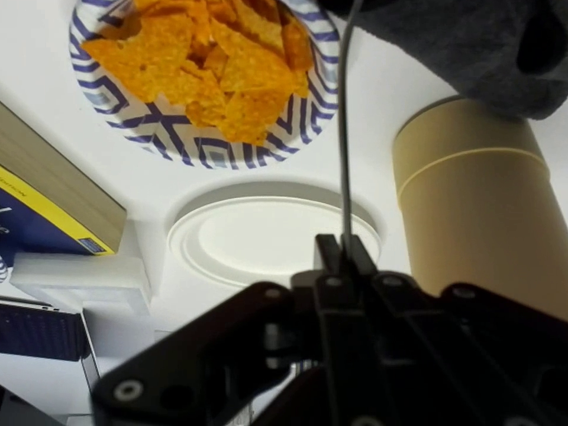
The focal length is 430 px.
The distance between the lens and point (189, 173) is 0.369 m.
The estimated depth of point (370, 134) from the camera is 0.325 m.
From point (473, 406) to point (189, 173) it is 0.321 m.
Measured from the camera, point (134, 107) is 0.271 m away.
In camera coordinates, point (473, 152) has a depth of 0.270 m.
